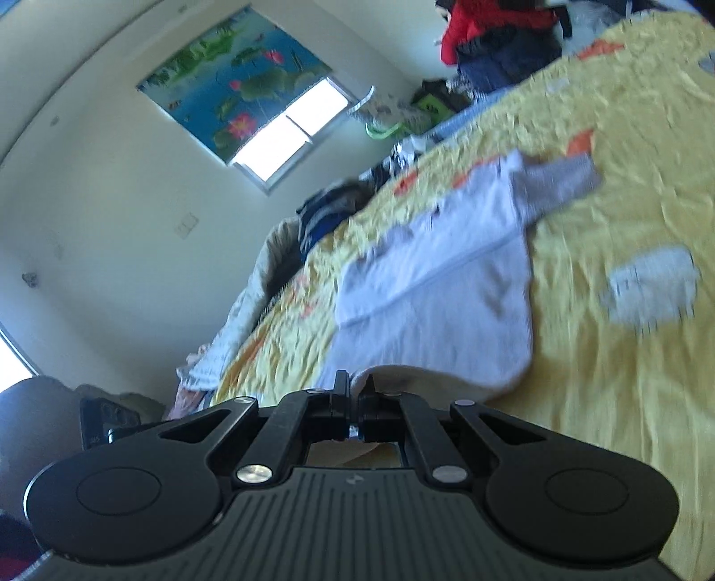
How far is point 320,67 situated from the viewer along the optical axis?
2267mm

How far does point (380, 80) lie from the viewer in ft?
8.000

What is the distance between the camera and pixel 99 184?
185.4cm

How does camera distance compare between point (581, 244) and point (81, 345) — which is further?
point (81, 345)

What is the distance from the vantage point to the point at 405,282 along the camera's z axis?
409 mm

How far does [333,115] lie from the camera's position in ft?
7.820

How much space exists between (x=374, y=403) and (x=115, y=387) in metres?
2.646

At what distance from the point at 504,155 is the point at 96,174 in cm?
268.0

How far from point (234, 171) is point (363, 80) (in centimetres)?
135.0

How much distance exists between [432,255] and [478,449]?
0.349 meters

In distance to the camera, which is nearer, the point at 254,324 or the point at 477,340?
the point at 477,340

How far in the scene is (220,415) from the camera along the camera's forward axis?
0.081 metres

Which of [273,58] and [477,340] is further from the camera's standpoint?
[273,58]

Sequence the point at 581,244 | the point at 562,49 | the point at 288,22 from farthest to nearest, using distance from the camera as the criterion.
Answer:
the point at 288,22
the point at 562,49
the point at 581,244

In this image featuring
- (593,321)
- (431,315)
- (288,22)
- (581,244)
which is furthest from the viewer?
(288,22)

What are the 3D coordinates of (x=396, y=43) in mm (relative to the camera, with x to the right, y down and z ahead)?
(369, -2153, 2172)

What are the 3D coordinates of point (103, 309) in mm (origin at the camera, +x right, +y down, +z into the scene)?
(-1815, 77, 1929)

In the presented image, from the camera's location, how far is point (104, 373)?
6.320ft

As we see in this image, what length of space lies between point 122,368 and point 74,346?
1.472 feet

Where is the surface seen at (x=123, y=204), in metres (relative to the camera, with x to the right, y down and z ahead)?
(-1.673, -0.696, 1.939)

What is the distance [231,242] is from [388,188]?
5.364 ft

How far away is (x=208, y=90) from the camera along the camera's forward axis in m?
2.027

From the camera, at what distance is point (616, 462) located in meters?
0.048
